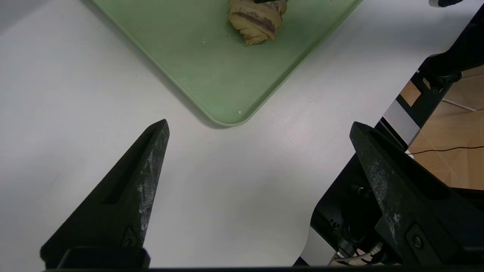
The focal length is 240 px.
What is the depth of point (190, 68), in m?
0.27
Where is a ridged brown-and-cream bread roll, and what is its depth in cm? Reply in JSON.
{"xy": [257, 20], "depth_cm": 26.2}
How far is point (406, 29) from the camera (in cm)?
37.5
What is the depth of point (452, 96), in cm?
140.2
